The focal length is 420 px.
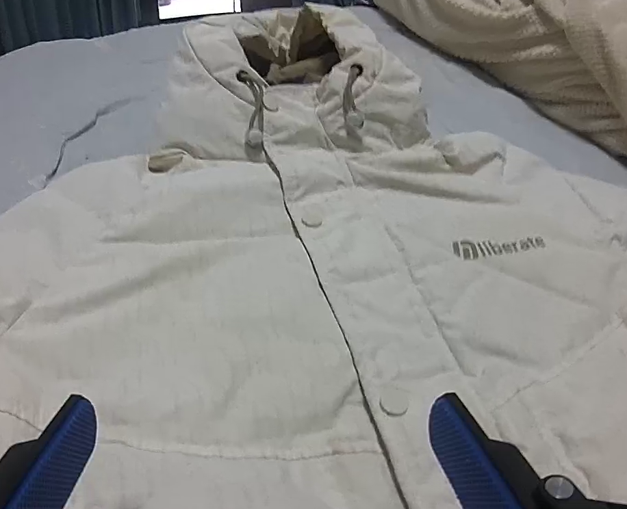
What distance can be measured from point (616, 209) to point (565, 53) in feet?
1.311

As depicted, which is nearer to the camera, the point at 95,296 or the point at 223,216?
the point at 95,296

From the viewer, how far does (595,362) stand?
0.768 ft

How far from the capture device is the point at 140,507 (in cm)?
13.8

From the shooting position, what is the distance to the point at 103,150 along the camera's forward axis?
0.414 meters

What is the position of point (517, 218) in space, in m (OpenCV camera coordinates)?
(0.179, -0.034, 0.337)

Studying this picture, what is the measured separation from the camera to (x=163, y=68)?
23.94 inches

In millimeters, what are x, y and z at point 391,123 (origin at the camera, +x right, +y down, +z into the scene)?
(75, -123, 380)

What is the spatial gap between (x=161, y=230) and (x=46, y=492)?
0.228 meters

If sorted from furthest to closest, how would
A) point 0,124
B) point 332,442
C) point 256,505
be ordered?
point 0,124
point 332,442
point 256,505

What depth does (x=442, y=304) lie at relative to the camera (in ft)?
0.859

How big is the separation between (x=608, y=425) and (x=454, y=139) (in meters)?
0.308

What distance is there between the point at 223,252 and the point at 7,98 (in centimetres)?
58.2

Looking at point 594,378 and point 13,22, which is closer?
point 594,378

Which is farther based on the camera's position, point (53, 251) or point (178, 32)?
point (178, 32)

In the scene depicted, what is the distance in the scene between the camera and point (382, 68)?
1.255ft

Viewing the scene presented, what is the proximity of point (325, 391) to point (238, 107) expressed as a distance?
256 mm

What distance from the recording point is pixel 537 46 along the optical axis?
632 mm

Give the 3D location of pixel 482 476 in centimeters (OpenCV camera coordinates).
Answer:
(3.9, 4.8, 7.9)

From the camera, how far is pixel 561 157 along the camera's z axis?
21.57 inches

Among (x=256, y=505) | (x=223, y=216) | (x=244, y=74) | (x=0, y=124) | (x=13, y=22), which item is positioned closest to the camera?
(x=256, y=505)

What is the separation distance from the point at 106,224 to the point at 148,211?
33 mm

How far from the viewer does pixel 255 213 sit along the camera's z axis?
308 mm
